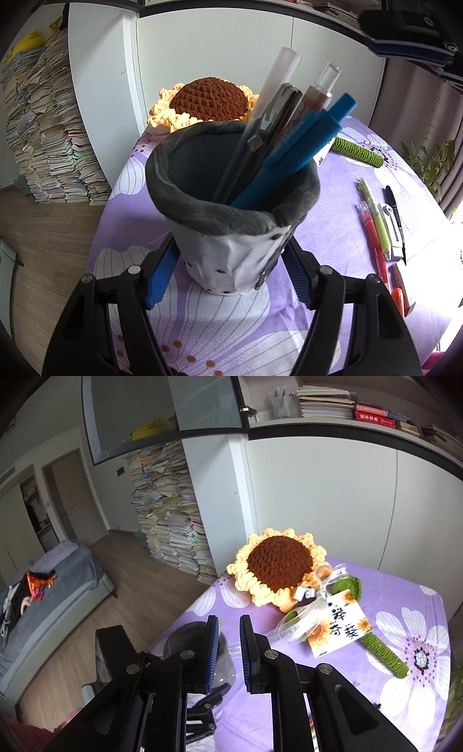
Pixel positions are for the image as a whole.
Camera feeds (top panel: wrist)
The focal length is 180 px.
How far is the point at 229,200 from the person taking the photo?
3.67 inches

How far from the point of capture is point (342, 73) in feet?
1.69

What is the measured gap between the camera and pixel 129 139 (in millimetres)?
547

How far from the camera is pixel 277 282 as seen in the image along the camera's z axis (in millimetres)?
121

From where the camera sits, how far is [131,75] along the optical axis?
1.375ft

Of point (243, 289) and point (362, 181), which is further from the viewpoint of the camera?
point (362, 181)

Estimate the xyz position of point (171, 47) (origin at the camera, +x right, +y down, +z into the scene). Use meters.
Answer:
(-0.195, -0.452, 0.408)

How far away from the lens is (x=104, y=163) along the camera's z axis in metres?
0.59

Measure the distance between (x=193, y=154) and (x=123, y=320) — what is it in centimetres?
8.4

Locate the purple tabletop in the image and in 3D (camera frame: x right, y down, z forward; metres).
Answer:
(202,318), at (-0.021, 0.091, 0.100)

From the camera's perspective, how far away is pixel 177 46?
40.9cm

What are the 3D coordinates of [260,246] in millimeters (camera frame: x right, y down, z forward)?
(10, 19, 57)

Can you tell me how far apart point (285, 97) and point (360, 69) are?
0.84 metres

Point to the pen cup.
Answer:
(231, 231)

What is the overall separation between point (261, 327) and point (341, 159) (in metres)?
0.27

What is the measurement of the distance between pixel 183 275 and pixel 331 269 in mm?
105

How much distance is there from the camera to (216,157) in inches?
3.73

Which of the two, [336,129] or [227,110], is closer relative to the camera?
[336,129]

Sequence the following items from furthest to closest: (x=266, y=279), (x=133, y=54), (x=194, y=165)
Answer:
(x=133, y=54)
(x=266, y=279)
(x=194, y=165)
